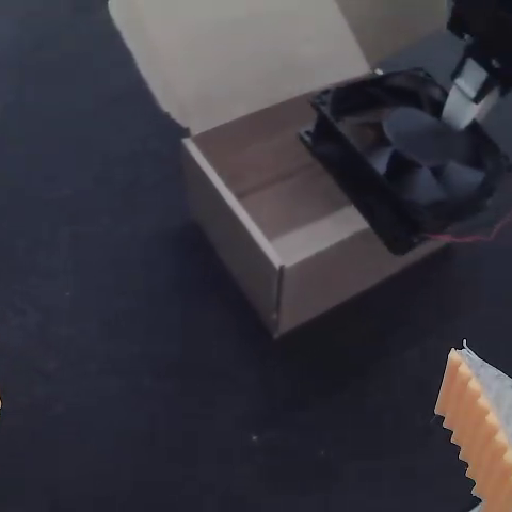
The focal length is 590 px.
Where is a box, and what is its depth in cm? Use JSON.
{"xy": [284, 192], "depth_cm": 48.1}
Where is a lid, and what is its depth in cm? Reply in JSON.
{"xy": [218, 61], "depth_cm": 40.4}
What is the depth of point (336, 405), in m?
0.38
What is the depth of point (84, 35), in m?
0.63
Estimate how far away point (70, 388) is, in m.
0.40
